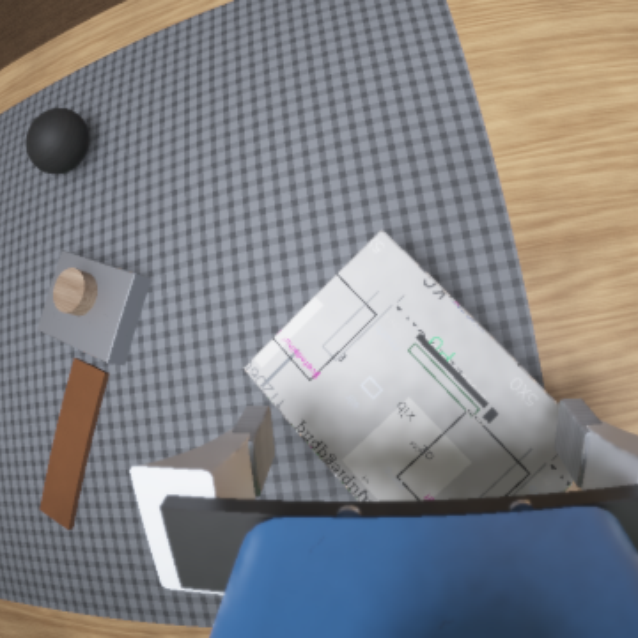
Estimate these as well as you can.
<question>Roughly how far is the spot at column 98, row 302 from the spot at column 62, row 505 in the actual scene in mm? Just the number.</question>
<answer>122</answer>
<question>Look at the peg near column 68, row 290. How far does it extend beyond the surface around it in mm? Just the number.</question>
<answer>11</answer>
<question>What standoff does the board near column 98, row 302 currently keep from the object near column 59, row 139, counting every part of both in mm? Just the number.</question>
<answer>53</answer>
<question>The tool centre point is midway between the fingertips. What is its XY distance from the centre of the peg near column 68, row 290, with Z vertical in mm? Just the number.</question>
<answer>201</answer>
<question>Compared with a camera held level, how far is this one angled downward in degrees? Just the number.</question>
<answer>70</answer>
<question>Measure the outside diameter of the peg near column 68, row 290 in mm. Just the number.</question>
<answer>25</answer>
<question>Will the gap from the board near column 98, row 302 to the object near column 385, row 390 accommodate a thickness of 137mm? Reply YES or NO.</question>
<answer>NO</answer>
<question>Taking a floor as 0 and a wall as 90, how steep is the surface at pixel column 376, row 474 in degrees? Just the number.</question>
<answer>0</answer>
